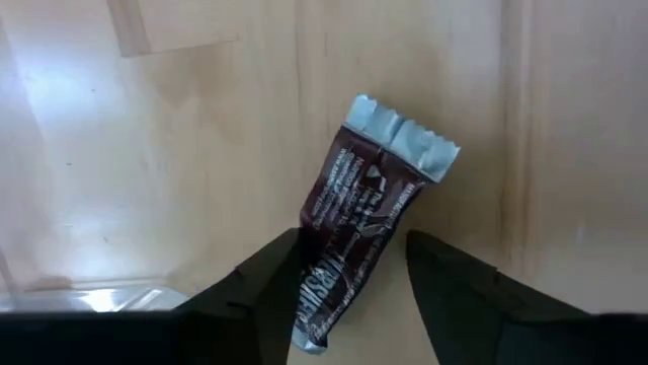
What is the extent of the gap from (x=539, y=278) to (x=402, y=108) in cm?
6.4

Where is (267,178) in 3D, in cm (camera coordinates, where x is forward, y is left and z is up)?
(10.3, 1.9, 0.2)

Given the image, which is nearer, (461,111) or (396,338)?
(461,111)

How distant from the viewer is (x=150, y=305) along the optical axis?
12.9cm

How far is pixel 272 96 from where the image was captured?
0.095 m

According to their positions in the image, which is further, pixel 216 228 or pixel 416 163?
pixel 216 228

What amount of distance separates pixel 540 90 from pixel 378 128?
0.042 m

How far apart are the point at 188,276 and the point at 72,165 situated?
57 mm

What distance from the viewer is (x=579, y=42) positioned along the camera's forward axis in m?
0.077

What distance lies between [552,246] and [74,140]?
6.18 inches

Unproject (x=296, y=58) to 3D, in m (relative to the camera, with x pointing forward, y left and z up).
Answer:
(0.091, 0.009, 0.035)

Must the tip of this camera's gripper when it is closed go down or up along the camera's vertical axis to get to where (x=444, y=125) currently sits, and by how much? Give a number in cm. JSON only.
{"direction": "up", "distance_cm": 3.5}

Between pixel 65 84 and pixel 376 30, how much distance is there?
4.02 inches

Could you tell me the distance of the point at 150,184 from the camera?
0.368 ft

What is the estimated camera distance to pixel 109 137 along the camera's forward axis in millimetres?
110

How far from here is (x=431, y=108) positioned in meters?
0.088

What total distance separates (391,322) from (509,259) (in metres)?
0.043

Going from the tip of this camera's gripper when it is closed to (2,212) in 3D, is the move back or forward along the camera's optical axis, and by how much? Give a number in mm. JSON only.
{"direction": "forward", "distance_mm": 20}

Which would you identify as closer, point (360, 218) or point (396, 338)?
point (360, 218)

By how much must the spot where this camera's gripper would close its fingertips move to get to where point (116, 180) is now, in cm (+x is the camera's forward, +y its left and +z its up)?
(0.5, 8.4, 2.1)

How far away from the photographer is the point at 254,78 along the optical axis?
3.72 inches

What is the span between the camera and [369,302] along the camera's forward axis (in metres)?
0.109

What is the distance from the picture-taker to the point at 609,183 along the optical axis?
3.33 inches

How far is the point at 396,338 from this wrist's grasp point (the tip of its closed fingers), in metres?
0.035

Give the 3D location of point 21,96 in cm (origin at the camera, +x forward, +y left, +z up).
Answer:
(11.2, 10.5, 3.1)
